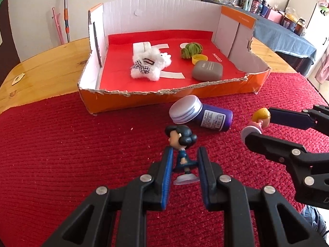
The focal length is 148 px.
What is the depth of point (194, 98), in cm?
17.5
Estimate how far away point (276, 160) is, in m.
0.096
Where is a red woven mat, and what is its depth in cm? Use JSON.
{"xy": [64, 151], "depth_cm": 13.0}
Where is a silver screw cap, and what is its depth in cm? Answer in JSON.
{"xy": [185, 109], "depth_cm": 16.4}
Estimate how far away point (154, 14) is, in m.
0.270
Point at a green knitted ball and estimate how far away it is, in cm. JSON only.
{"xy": [191, 50], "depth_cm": 26.3}
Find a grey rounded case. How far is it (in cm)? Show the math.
Location: (207, 70)
Opposite edges: (192, 71), (223, 71)
Span in the image = 223 - 192 = 31 px
Physical span ~ 5.0 cm
Distance = focal length * physical span / span in the image = 148 * 5.0 / 31 = 23.9 cm
